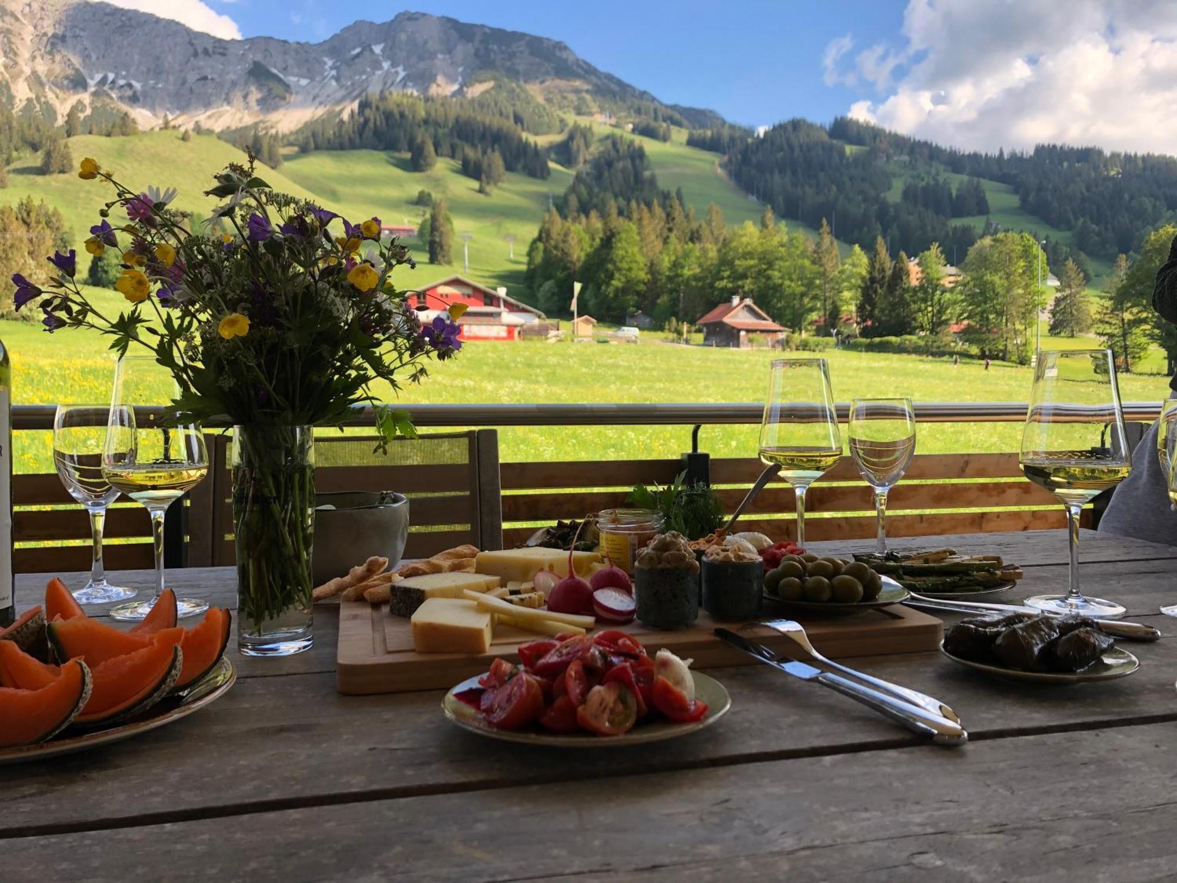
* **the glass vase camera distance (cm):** 99.8
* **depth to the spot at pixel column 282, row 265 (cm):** 97.3
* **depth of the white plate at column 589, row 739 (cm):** 78.2
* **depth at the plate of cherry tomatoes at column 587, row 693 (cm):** 80.7
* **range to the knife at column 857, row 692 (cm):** 87.1
